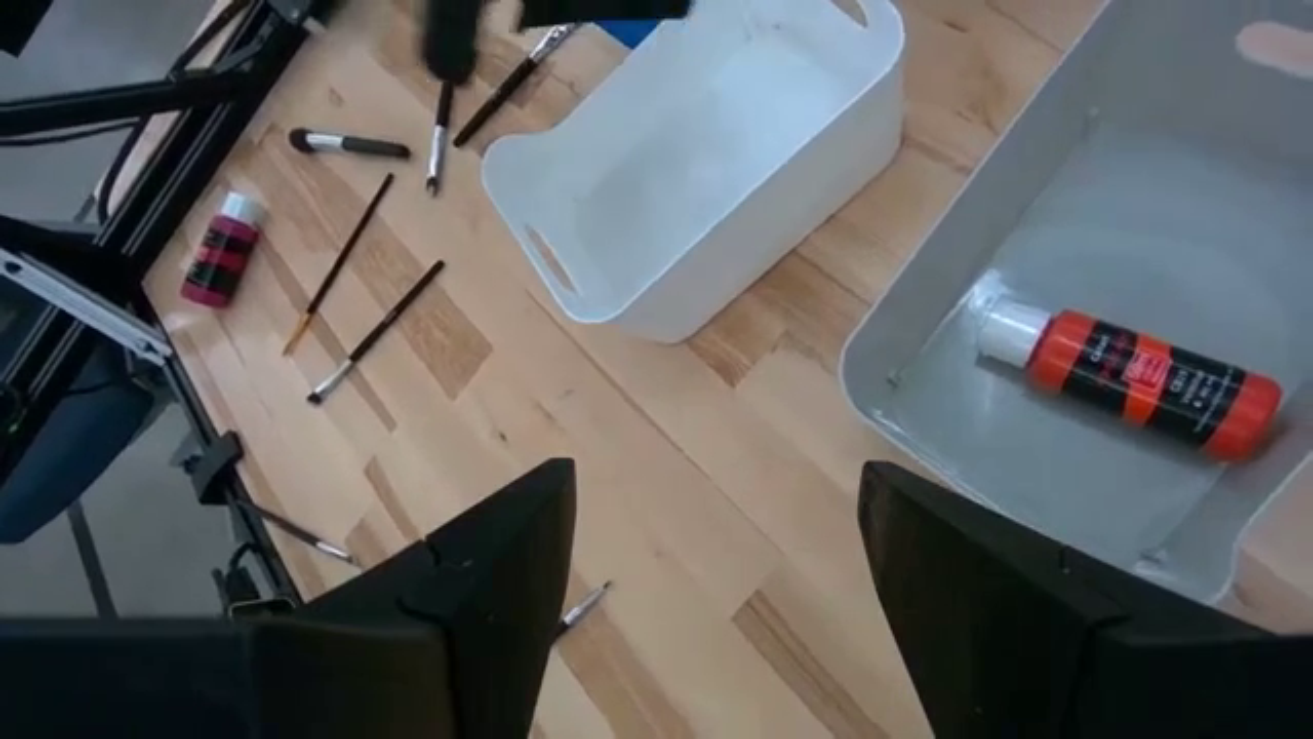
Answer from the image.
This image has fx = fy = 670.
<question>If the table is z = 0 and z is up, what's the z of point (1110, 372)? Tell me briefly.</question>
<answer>Point (1110, 372) is 3 cm above the table.</answer>
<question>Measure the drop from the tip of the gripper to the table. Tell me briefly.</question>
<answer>The tool tip's height over the table is 23 cm.</answer>
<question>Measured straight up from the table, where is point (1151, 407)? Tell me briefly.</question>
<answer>Point (1151, 407) is 3 cm above the table.</answer>
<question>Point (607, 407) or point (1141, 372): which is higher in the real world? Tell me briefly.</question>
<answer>Of point (607, 407) and point (1141, 372), point (1141, 372) is higher.</answer>
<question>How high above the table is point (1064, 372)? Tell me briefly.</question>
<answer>Point (1064, 372) is 3 cm above the table.</answer>
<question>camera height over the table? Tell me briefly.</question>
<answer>The camera is 34 cm above the table.</answer>
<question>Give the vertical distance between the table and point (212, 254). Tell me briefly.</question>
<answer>Measured up from the table, point (212, 254) is at 3 cm.</answer>
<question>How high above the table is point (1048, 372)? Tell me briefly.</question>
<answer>Relative to the table, the height of point (1048, 372) is 3 cm.</answer>
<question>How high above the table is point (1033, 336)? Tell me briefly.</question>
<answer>Point (1033, 336) is 3 cm above the table.</answer>
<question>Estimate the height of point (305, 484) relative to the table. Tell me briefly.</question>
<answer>Measured up from the table, point (305, 484) is at 0 cm.</answer>
